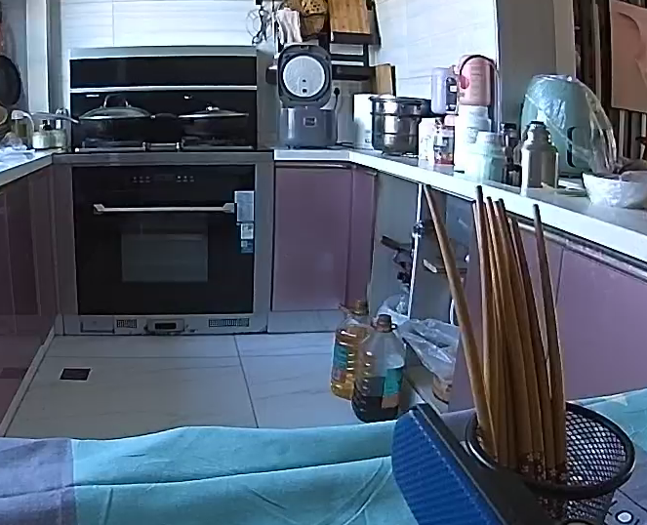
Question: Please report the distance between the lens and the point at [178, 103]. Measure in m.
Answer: Approximately 2.429 meters.

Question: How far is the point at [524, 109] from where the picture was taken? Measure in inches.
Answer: The depth is 68.8 inches.

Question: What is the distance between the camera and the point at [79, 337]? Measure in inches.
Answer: Somewhere near 89.1 inches.

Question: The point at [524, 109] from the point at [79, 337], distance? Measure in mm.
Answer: Around 1852 millimeters.

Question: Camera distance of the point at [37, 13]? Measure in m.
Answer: The depth is 2.290 meters.

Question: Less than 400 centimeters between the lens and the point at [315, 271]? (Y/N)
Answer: Y.

